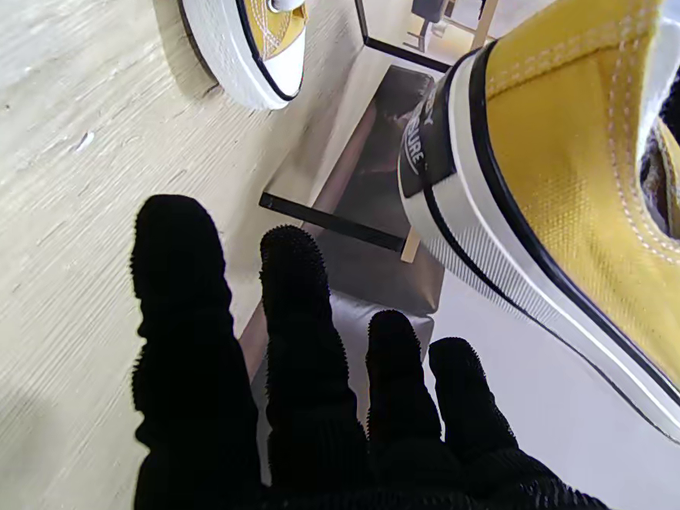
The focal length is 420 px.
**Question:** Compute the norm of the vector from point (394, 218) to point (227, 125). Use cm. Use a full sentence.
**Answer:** The distance of point (394, 218) from point (227, 125) is about 33.2 cm.

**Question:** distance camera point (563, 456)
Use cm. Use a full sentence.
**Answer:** From the viewpoint of this photo, point (563, 456) is 44.8 cm away.

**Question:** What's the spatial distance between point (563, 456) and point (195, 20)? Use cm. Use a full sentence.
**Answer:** Taking depth into account, point (563, 456) and point (195, 20) are 53.1 cm apart.

